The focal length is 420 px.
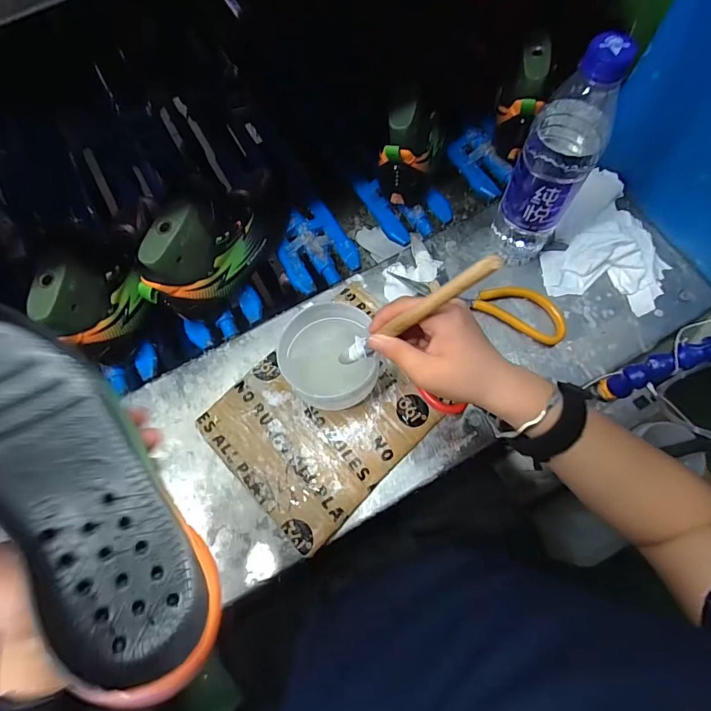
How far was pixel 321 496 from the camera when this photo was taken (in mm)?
407

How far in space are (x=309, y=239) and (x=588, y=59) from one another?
13.38 inches

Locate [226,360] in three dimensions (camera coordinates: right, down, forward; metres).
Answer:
(-0.143, 0.006, 0.470)

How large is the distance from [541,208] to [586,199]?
169 mm

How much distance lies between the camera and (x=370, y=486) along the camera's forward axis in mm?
414

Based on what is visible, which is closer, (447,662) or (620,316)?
(447,662)

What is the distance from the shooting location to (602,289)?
490 millimetres

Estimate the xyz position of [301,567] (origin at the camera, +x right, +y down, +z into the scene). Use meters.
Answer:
(-0.057, 0.227, 0.450)

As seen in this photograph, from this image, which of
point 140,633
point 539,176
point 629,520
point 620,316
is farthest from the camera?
point 620,316

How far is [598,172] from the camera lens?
20.80 inches

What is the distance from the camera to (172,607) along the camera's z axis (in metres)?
0.223

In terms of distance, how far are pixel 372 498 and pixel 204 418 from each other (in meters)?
0.191

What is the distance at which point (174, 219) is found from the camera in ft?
1.374

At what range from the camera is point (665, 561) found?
306 mm

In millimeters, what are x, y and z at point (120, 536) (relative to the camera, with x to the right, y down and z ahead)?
(-129, 99, 230)

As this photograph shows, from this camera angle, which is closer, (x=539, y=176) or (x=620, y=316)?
(x=539, y=176)

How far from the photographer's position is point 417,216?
0.559 m

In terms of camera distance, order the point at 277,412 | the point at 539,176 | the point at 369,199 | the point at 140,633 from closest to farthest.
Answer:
1. the point at 140,633
2. the point at 539,176
3. the point at 277,412
4. the point at 369,199

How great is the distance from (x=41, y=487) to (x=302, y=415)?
0.238 meters

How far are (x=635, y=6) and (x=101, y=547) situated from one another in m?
0.679

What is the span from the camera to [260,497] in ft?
1.341

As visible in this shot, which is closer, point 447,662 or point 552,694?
point 552,694

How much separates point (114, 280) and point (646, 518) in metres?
0.534
